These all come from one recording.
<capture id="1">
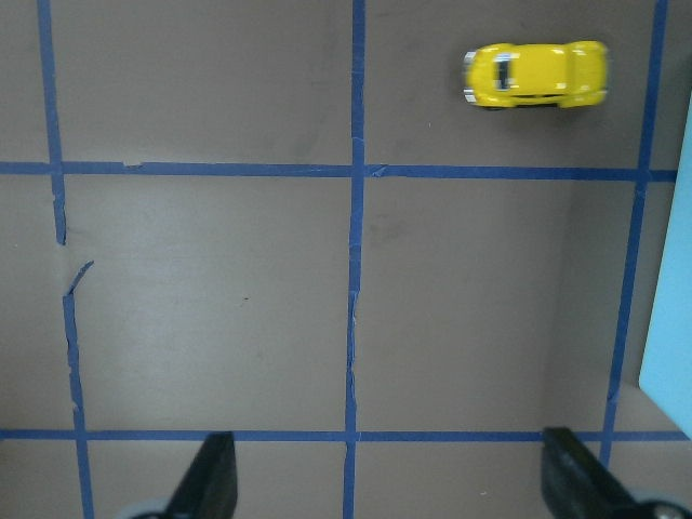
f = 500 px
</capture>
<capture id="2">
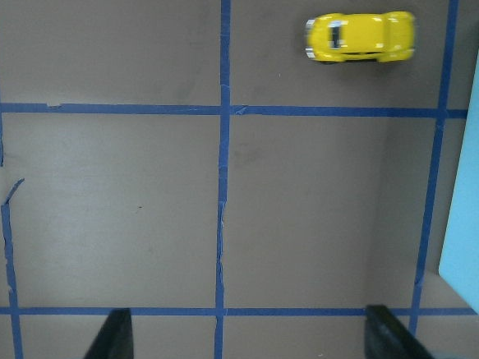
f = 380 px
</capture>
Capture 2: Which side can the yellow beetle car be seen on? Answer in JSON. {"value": "right"}
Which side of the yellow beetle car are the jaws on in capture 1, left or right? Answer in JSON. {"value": "left"}
